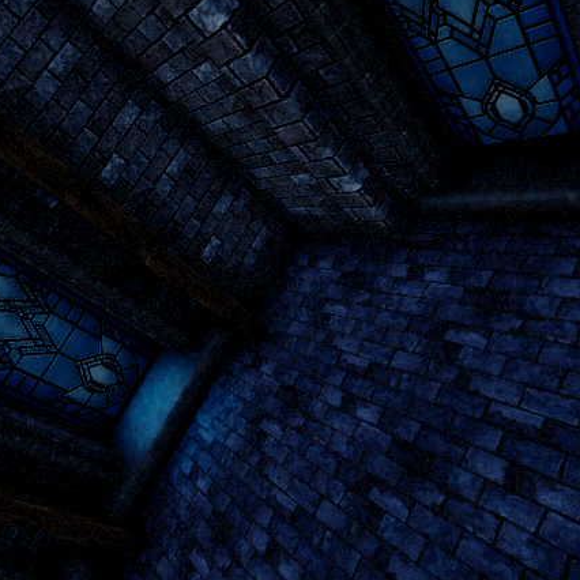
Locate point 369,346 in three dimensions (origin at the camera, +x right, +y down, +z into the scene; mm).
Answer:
(760, 569, 4479)

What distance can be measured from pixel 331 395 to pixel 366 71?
2.88m

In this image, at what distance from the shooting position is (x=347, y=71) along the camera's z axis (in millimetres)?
3539

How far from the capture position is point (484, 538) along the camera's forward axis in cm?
306

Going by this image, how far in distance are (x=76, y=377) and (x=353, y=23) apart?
448 centimetres

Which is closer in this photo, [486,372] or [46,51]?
[486,372]

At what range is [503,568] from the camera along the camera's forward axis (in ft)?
9.56

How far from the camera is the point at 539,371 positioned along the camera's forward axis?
11.3 ft

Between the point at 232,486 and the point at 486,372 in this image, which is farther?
the point at 232,486

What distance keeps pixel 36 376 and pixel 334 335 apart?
3.37 m

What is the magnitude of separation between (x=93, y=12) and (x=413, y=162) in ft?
10.7

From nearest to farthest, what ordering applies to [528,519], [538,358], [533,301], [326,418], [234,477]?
[528,519]
[538,358]
[533,301]
[326,418]
[234,477]

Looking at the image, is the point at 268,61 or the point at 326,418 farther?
the point at 326,418

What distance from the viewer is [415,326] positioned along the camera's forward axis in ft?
14.1

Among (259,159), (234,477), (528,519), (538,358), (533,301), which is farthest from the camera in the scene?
(259,159)

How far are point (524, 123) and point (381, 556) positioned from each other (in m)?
3.43

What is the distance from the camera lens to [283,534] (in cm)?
390

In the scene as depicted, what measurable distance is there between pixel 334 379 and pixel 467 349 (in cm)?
129

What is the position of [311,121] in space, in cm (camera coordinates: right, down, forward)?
(16, -148, 394)

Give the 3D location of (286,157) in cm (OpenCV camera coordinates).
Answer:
(-7, -139, 465)

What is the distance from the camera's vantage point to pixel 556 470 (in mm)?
3050

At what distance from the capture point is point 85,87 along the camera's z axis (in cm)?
420

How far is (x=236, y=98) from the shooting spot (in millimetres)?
4139
